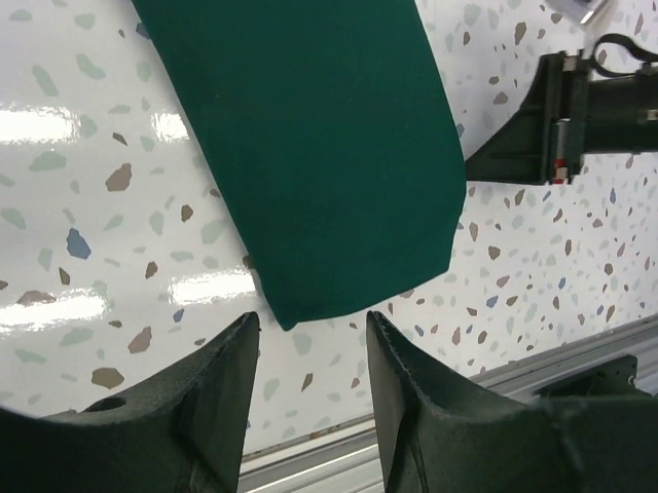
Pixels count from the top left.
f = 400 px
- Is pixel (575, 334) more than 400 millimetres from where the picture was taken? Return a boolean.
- True
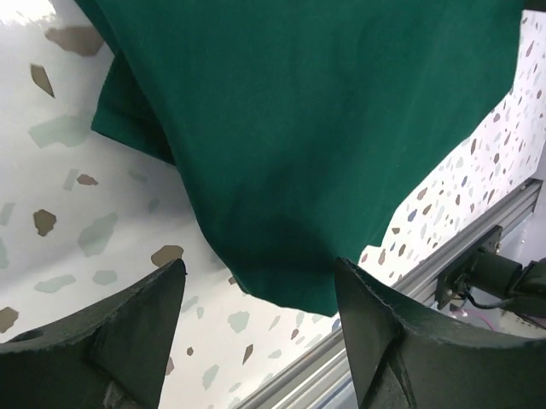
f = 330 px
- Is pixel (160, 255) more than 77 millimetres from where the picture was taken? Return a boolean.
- True
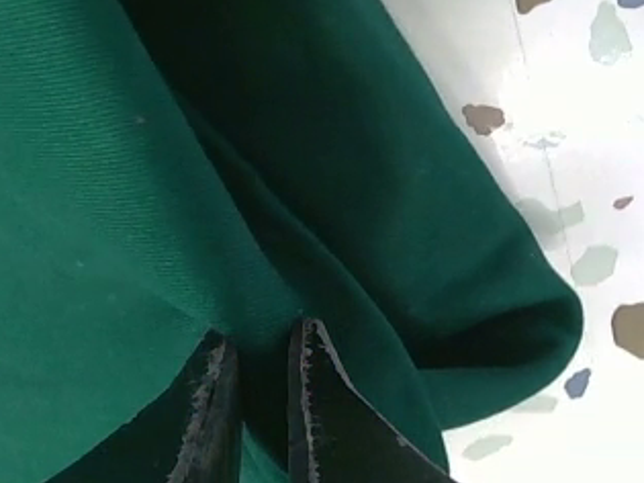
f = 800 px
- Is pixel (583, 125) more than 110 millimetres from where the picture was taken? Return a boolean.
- True
